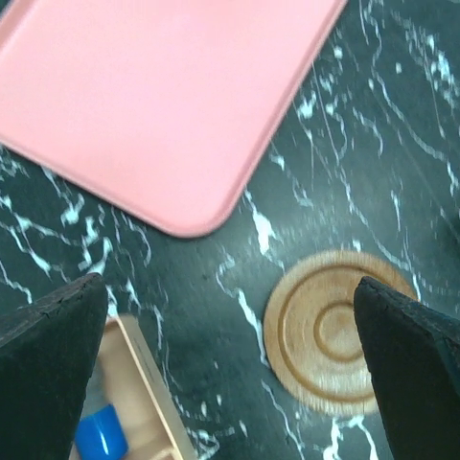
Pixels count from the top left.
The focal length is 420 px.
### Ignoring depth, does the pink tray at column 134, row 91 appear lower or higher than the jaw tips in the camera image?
Higher.

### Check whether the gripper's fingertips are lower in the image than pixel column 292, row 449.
No.

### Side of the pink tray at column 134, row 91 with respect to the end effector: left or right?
Left.

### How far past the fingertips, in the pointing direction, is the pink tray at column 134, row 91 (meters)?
0.198 m.

